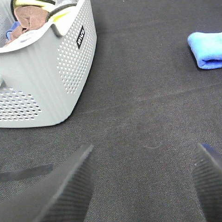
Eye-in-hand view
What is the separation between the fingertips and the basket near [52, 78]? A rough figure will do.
Around 31 cm
